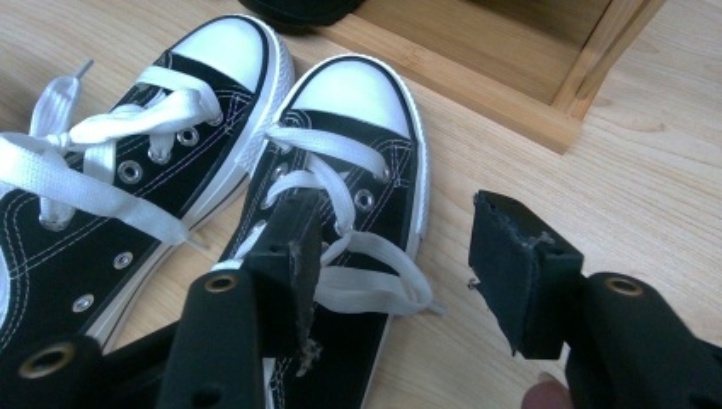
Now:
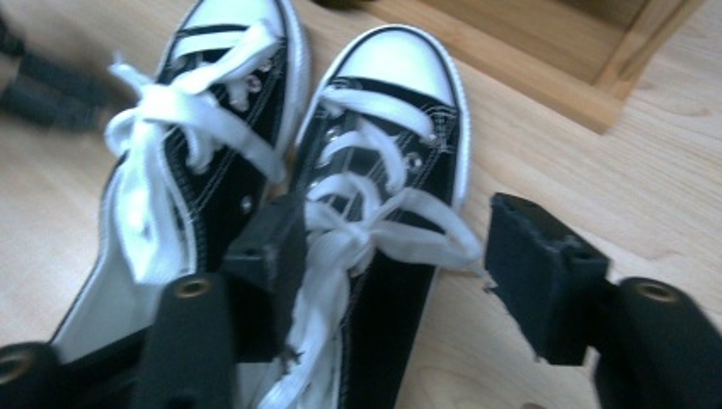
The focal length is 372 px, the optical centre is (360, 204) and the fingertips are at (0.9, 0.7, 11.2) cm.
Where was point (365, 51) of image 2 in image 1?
[319, 83]
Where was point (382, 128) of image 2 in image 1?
[331, 166]
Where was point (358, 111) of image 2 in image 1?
[305, 149]
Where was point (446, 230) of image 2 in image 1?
[400, 272]
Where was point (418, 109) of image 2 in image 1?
[370, 144]
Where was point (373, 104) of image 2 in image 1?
[321, 141]
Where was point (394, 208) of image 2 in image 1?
[341, 251]
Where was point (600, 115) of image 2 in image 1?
[559, 134]
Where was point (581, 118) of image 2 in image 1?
[541, 138]
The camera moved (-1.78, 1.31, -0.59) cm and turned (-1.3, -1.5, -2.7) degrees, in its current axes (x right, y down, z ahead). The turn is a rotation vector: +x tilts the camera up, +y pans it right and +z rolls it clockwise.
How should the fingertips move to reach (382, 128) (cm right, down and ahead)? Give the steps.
Match in image 1: (331, 166)
Lens distortion: small
Without the rotation = (331, 166) rotated by (1.3, 1.5, 2.7) degrees = (343, 156)
Disparity in x = 343 - 382 = -39 px
Pixels from centre = 343 - 360 = -17 px
Depth = (focal length * move right - pixels from centre * move ahead) / disparity = (372 * (-1.78) - (-17) * (-0.59)) / (-39) = (-662.16 - 10.03) / (-39) = -672.19 / (-39) = 17.2 cm
Right of the camera = (x - centre x) * depth / focal length = (382 - 360) * 17.2 / 372 = 1.0 cm
Down from the camera = (y - centre y) * depth / focal length = (128 - 204) * 17.2 / 372 = -3.5 cm
Offset = (right, down, depth) - fingertips = (1.0, -3.5, 17.2) - (0.9, 0.7, 11.2) = (0.1, -4.2, 6.0) cm
Would closing now pinch that exact spot? no
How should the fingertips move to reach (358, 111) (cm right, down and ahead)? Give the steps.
Match in image 1: (305, 149)
Lens distortion: small
Without the rotation = (305, 149) rotated by (1.3, 1.5, 2.7) degrees = (318, 138)
Disparity in x = 318 - 358 = -40 px
Pixels from centre = 318 - 360 = -42 px
Depth = (focal length * move right - pixels from centre * move ahead) / disparity = (372 * (-1.78) - (-42) * (-0.59)) / (-40) = (-662.16 - 24.78) / (-40) = -686.94 / (-40) = 17.2 cm
Right of the camera = (x - centre x) * depth / focal length = (358 - 360) * 17.2 / 372 = -0.1 cm
Down from the camera = (y - centre y) * depth / focal length = (111 - 204) * 17.2 / 372 = -4.3 cm
Offset = (right, down, depth) - fingertips = (-0.1, -4.3, 17.2) - (0.9, 0.7, 11.2) = (-1.0, -5.0, 6.0) cm
Would closing now pinch that exact spot? no
